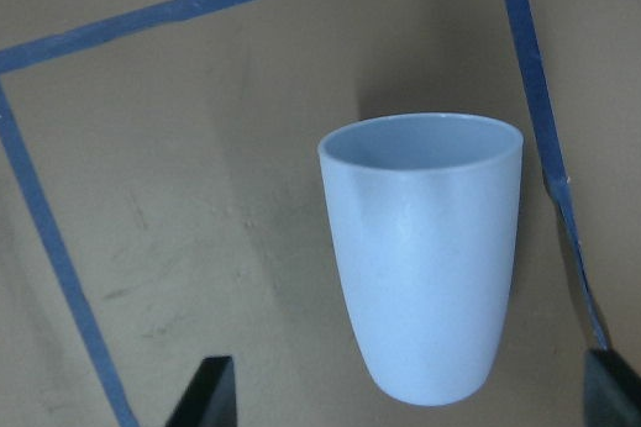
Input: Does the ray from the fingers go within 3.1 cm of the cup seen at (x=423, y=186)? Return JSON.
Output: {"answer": false}
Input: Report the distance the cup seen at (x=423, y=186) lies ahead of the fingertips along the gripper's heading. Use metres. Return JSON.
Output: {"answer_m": 0.042}
